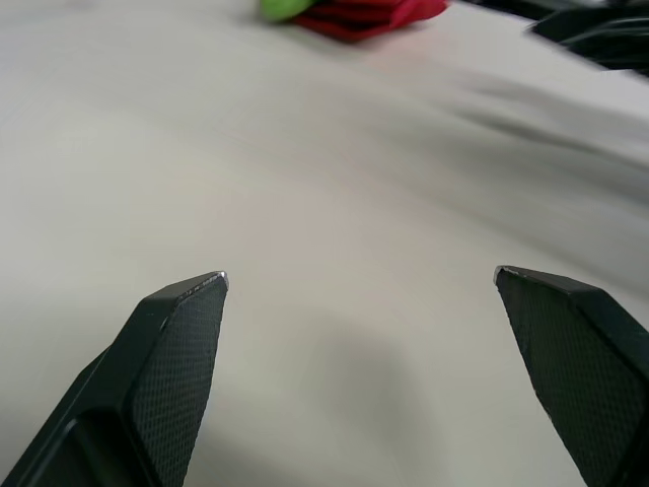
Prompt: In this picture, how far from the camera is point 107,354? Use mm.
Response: 62 mm

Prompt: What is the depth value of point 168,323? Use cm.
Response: 6.8 cm

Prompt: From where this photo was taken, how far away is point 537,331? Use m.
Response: 0.083 m

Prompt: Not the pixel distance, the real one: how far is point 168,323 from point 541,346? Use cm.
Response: 7.3 cm

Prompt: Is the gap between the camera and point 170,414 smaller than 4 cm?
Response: nope

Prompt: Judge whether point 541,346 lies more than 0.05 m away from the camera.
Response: yep

